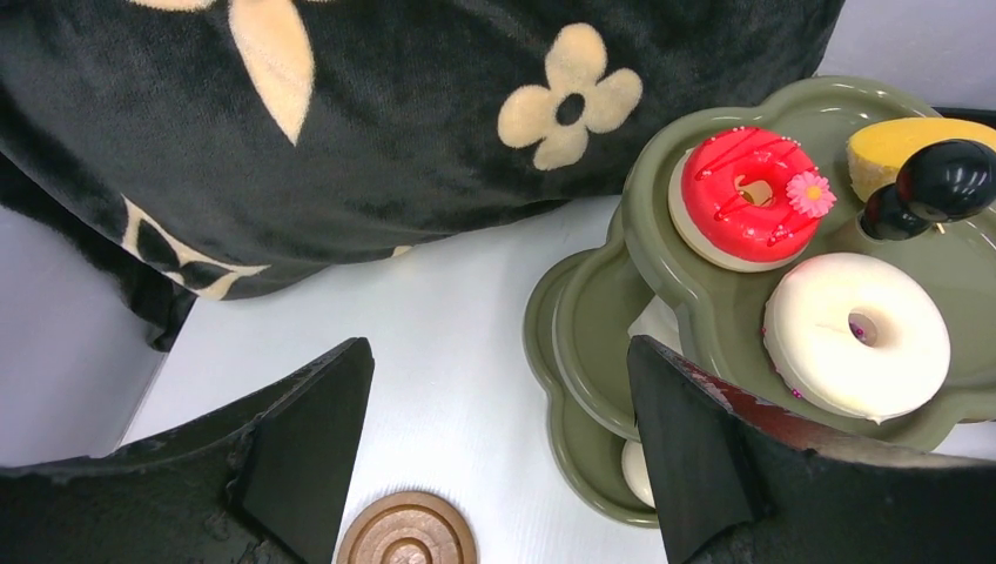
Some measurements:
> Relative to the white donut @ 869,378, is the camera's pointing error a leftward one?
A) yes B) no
A
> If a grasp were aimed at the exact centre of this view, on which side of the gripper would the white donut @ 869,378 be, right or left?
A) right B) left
A
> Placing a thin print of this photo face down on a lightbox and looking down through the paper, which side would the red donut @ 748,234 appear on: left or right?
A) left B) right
A
